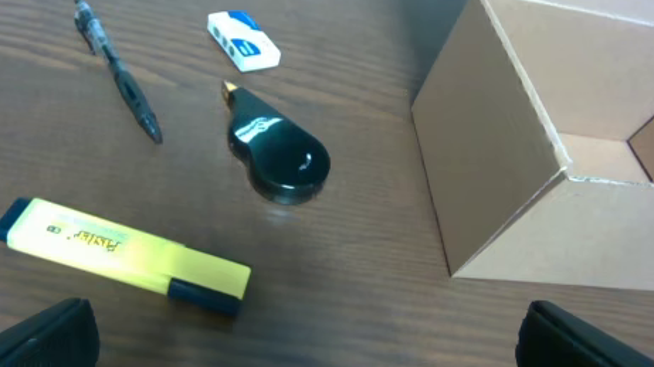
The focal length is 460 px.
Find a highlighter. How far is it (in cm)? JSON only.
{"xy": [43, 228], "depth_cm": 20.6}
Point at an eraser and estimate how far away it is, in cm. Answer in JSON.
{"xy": [248, 47], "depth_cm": 31.5}
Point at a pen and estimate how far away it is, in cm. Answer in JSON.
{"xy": [88, 23], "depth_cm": 30.7}
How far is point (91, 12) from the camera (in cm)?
31.5
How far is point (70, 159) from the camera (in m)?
0.248
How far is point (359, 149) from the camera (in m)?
0.300
